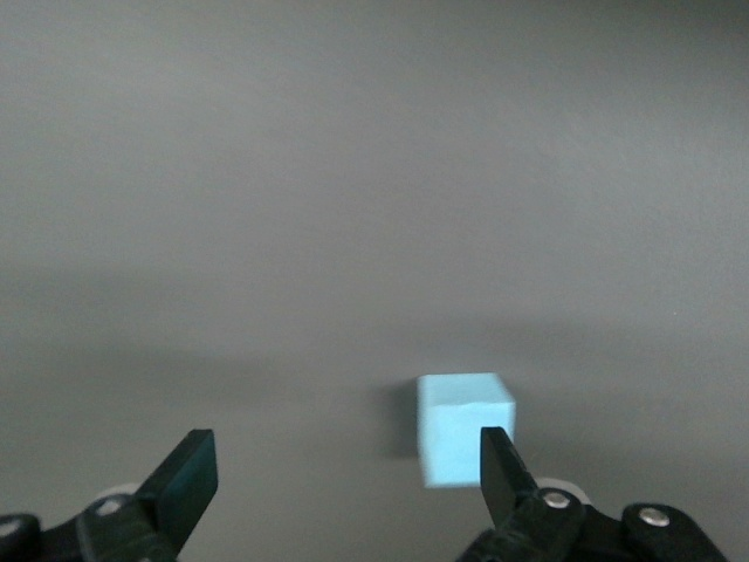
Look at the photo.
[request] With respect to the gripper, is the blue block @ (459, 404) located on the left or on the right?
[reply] right
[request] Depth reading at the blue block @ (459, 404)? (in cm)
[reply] 31.0 cm
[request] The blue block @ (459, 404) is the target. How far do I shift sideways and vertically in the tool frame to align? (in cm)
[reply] right: 6.6 cm and down: 3.2 cm
